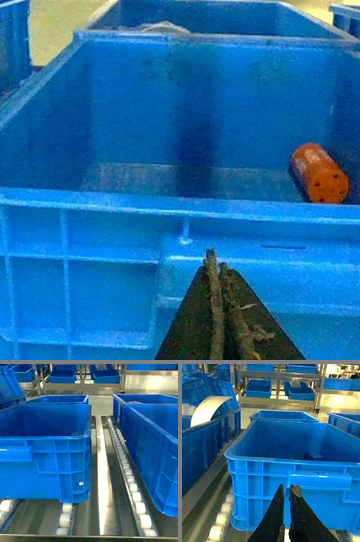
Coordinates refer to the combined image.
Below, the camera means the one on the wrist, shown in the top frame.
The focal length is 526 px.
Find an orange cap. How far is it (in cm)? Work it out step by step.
Location: (321, 174)
Opposite edges: (302, 189), (335, 161)
Span in the image = √((335 - 302)² + (189 - 161)²) = 43 px
Real span ≈ 4.6 cm
Depth = focal length × real span / span in the image = 526 × 4.6 / 43 = 56.3 cm
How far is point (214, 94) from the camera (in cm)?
62.0
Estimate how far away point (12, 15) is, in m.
0.926
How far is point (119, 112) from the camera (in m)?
0.631
